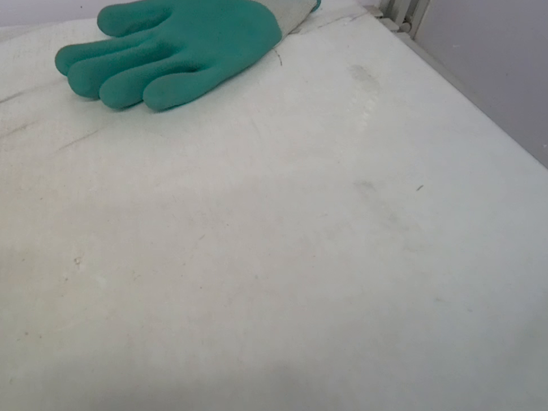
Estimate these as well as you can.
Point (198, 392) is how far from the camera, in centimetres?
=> 13.6 cm
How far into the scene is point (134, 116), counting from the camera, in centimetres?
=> 24.6 cm
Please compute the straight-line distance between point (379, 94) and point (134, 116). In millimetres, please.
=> 173 mm
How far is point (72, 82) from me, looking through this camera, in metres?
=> 0.233 m
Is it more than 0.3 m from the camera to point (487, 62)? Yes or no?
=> yes
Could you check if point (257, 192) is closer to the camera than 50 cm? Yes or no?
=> yes
